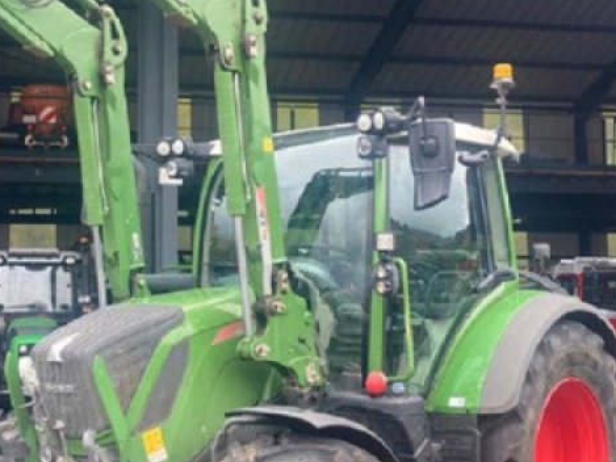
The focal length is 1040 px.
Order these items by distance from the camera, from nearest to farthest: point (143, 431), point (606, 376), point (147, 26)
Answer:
point (143, 431), point (606, 376), point (147, 26)

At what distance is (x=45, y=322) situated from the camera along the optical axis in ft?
44.2

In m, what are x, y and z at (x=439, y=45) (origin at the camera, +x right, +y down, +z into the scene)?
(2.83, -4.02, 22.73)

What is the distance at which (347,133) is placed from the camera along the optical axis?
5.74 metres

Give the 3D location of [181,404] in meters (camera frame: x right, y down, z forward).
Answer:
(-0.56, 0.78, 4.60)

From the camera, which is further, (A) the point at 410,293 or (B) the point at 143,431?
(A) the point at 410,293

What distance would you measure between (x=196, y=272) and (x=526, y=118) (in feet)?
70.9

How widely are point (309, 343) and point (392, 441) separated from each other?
2.01 feet

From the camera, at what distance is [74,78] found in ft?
16.7

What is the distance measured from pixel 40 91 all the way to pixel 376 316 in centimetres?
1456

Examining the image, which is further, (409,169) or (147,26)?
(147,26)

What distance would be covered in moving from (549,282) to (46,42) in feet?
12.3

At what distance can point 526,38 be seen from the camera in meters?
22.9

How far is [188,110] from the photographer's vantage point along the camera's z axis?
78.6ft

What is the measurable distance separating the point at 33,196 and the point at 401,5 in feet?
27.3

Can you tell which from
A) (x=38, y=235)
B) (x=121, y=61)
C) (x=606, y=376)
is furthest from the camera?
(x=38, y=235)

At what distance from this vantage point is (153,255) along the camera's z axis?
44.5 feet

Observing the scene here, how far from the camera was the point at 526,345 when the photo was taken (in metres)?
5.55

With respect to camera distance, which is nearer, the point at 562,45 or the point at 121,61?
the point at 121,61

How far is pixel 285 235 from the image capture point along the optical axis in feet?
18.0

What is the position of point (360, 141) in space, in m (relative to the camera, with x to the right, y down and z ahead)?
(0.26, -0.45, 5.26)

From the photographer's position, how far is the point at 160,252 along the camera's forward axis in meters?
13.7

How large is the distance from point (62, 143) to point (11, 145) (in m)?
1.04
